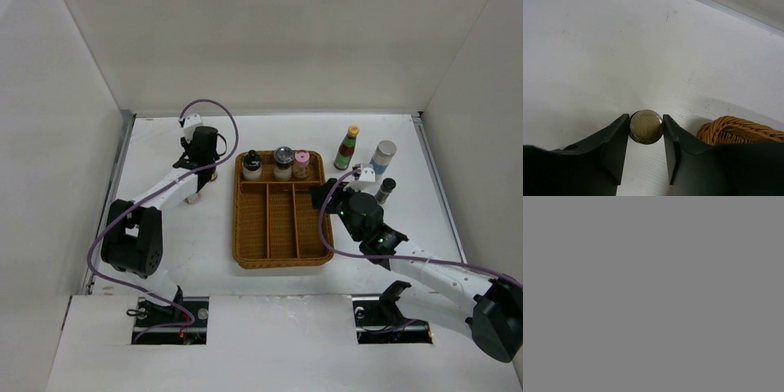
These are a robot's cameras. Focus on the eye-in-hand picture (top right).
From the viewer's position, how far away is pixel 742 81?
0.31 metres

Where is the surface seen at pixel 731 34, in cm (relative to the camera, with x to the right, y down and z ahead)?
(16.9, -13.8, 32.9)

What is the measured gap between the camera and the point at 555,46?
284 millimetres

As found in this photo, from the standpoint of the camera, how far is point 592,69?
28.4cm

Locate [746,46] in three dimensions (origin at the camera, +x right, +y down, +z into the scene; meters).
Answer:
(0.201, -0.112, 0.328)

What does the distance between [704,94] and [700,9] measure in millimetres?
182

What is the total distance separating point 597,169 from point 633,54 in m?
0.26

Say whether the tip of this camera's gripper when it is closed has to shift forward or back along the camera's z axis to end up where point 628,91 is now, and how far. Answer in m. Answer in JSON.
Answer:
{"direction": "forward", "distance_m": 0.135}

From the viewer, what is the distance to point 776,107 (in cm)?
31.2

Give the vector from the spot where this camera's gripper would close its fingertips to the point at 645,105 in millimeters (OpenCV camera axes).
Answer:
(-3, -7, 134)

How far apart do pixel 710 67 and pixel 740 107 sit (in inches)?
3.74

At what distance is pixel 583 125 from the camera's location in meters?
0.27

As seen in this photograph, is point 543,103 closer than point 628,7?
Yes

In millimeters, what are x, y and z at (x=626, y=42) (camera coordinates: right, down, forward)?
(-45, -110, 300)

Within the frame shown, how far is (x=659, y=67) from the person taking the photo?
0.30m

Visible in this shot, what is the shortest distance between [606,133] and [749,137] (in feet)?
0.87

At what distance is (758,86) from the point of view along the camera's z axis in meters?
0.32

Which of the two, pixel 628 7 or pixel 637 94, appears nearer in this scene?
pixel 637 94

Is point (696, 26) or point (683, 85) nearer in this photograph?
point (683, 85)

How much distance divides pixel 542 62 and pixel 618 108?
0.511 ft

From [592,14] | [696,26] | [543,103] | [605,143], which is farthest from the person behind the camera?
[696,26]

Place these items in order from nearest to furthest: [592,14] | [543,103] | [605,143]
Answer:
[605,143] < [543,103] < [592,14]

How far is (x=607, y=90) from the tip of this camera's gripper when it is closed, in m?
0.15

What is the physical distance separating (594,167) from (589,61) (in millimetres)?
260

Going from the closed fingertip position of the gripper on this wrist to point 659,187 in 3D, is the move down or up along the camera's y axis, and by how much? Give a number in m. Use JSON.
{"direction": "down", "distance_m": 0.129}

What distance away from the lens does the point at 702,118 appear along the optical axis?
0.29 meters

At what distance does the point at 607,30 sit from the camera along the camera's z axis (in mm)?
300
